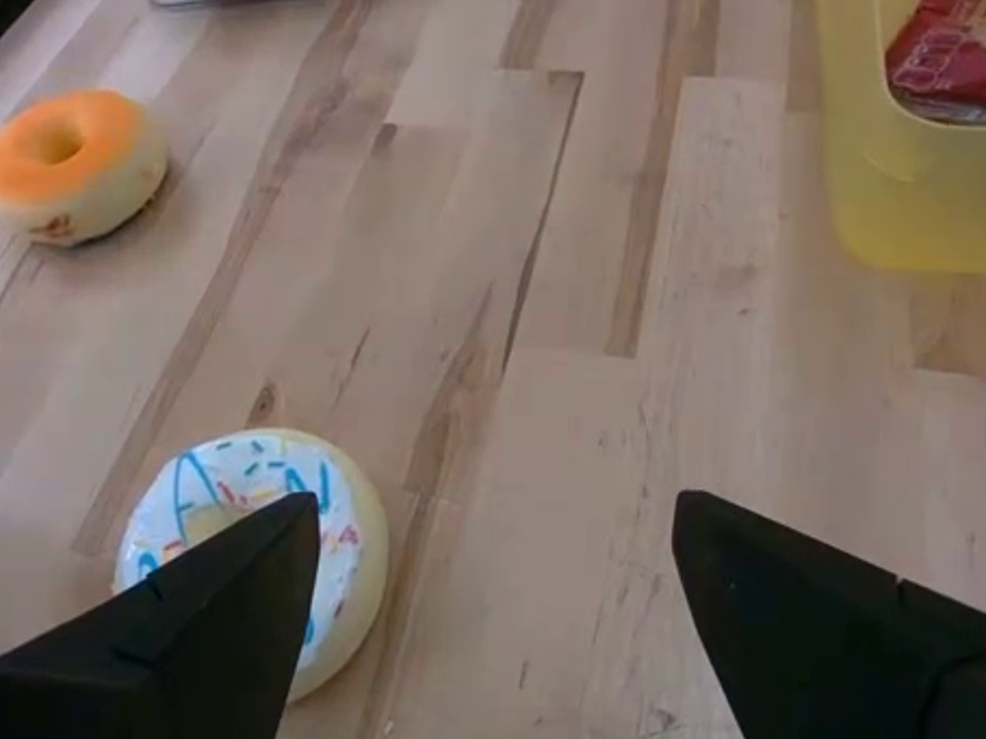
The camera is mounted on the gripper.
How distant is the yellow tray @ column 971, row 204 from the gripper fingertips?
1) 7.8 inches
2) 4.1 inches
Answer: 1
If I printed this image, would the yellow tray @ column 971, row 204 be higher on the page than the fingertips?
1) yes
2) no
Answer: 1
